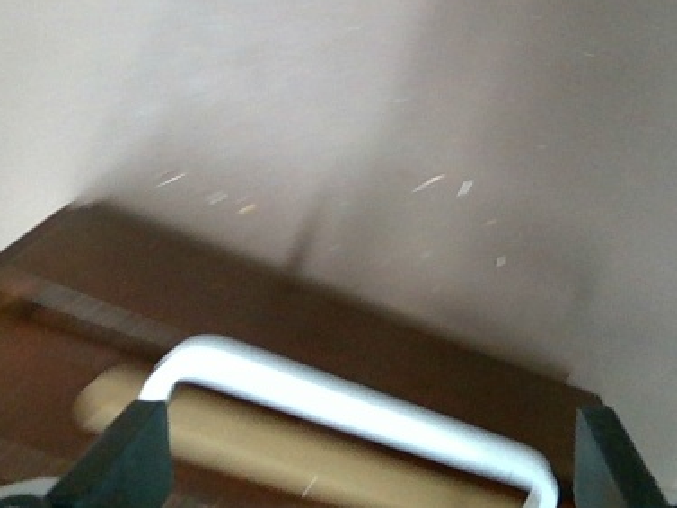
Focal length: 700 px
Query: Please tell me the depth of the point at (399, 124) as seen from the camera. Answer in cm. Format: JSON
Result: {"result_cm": 38.0}
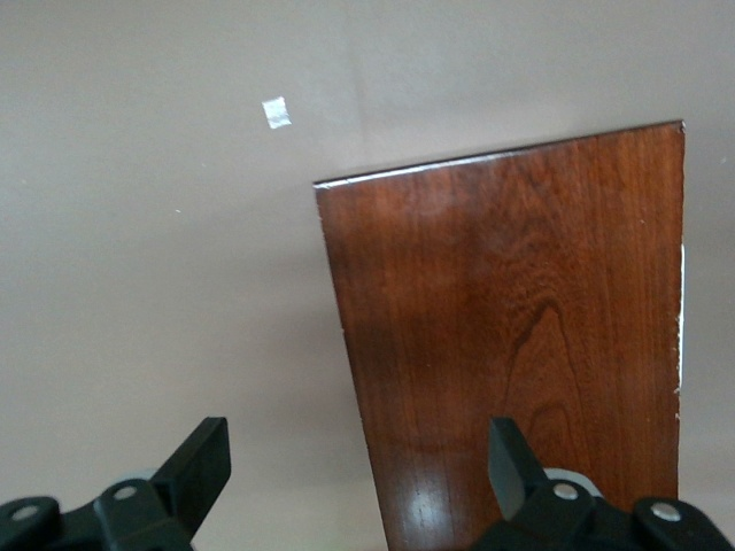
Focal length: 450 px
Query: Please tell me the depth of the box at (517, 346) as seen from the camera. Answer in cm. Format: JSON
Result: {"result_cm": 34.6}
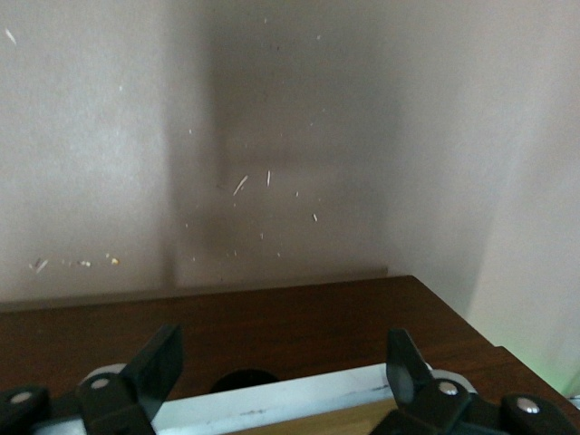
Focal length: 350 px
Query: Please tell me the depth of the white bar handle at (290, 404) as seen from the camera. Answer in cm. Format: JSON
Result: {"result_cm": 14.7}
